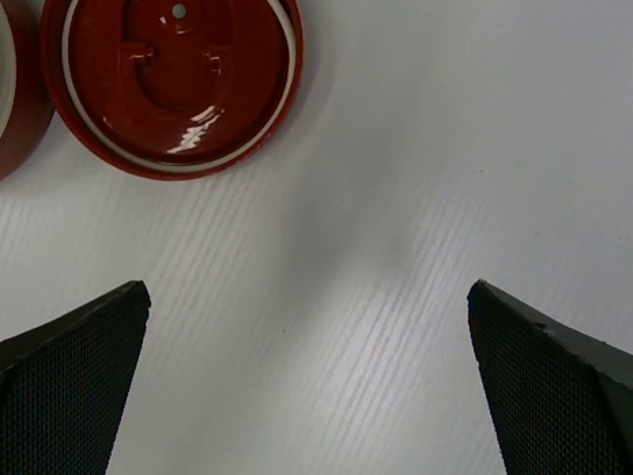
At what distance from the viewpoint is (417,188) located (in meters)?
0.251

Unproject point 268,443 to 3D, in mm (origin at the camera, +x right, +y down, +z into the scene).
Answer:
(-24, 103, 271)

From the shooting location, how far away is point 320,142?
0.250 meters

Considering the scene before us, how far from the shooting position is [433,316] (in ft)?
0.850

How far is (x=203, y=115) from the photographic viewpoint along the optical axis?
9.46 inches

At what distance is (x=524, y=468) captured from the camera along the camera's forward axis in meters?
0.112

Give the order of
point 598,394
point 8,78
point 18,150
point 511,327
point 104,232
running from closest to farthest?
point 598,394
point 511,327
point 8,78
point 18,150
point 104,232

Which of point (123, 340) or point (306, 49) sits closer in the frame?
point (123, 340)

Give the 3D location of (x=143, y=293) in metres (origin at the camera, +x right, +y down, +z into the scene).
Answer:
(-0.048, 0.015, 0.148)

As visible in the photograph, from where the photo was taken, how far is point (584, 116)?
0.800ft

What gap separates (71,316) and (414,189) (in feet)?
0.569

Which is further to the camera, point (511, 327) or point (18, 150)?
point (18, 150)

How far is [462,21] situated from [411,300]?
13.2 cm

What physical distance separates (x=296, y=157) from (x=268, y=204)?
26 mm

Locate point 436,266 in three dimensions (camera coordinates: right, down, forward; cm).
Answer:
(5.7, 1.4, 25.6)

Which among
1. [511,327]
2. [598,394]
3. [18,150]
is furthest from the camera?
[18,150]

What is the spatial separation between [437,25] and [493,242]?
0.105 meters

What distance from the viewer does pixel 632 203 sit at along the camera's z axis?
0.248 metres

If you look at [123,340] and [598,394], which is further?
[123,340]

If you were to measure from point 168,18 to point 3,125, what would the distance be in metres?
0.084

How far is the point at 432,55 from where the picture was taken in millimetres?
243

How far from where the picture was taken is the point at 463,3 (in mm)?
239

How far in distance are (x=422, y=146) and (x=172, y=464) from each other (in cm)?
20.2
